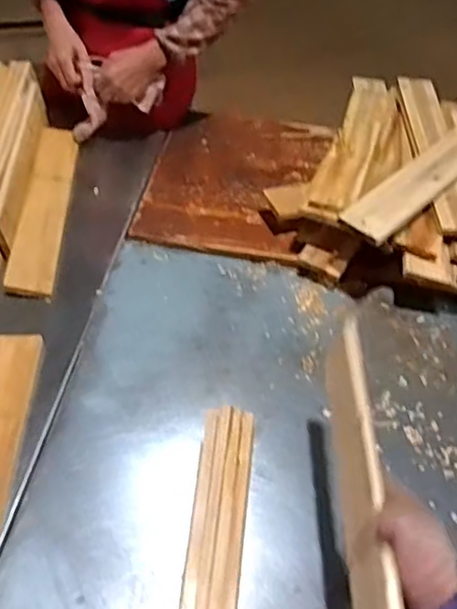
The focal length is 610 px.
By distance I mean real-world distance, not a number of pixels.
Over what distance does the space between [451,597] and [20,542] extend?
479 mm

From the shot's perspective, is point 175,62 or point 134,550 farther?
point 175,62

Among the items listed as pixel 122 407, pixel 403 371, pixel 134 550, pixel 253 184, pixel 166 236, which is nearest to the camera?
pixel 134 550

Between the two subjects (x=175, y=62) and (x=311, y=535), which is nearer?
(x=311, y=535)

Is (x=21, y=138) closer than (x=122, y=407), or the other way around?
(x=122, y=407)

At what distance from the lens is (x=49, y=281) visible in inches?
39.62

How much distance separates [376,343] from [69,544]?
569 mm

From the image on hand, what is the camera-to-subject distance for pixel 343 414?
70.0 centimetres

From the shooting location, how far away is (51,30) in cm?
121.9

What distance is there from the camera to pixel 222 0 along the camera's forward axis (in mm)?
1167

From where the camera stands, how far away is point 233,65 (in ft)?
7.16

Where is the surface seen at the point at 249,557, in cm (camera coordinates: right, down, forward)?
(2.5, 30.9, 73.4)

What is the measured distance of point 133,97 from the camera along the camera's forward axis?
4.040ft

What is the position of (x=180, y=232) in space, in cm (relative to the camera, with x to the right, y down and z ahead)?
(-8.9, -13.2, 113.3)

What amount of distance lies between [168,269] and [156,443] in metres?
0.34

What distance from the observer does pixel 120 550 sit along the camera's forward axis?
0.73 metres

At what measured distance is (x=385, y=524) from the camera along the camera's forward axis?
0.57 meters

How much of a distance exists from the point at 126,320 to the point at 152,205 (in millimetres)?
295

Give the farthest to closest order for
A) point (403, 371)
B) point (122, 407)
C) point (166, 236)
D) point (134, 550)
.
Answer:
point (166, 236), point (403, 371), point (122, 407), point (134, 550)

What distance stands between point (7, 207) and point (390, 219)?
2.102ft

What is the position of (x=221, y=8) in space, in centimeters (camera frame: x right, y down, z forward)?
(-1.4, -54.8, 116.6)

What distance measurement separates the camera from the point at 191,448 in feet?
2.75

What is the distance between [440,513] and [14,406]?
23.38 inches
